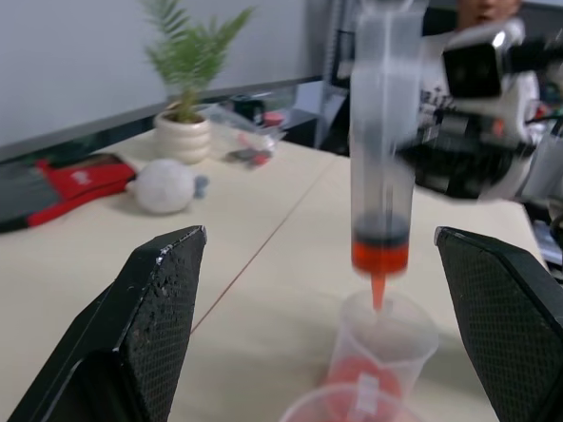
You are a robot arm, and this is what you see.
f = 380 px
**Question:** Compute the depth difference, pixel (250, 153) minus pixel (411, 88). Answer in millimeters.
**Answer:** The gap is 539 mm.

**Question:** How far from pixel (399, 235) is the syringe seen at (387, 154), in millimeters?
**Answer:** Best guess: 53 mm.

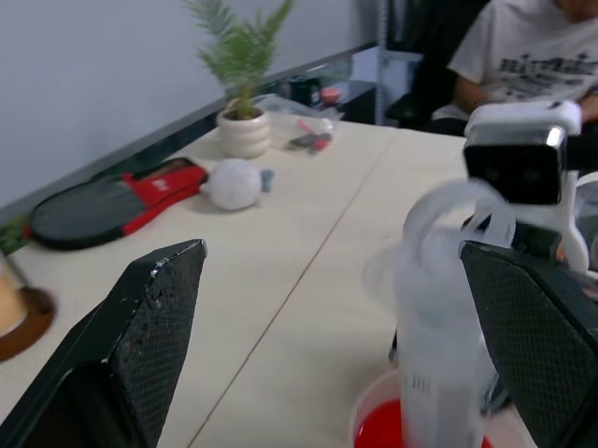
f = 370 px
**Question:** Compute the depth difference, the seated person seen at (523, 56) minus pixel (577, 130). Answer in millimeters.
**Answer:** The gap is 899 mm.

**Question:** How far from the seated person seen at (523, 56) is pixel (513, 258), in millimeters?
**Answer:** Best guess: 1252 mm.

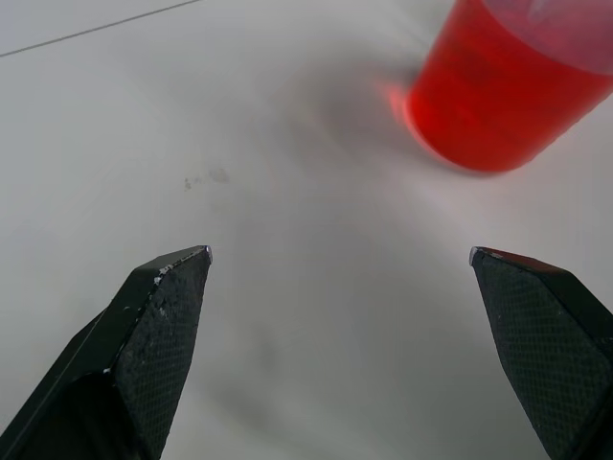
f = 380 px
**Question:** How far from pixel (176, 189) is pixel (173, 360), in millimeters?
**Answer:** Best guess: 114 mm.

